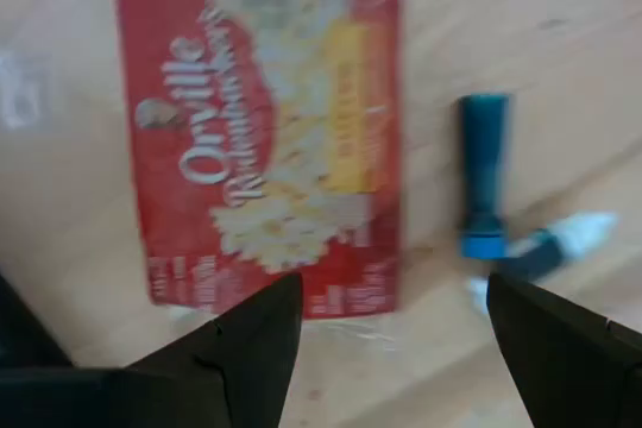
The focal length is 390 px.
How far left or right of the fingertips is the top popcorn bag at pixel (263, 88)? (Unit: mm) left: 47
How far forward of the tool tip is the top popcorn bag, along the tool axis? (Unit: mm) 57
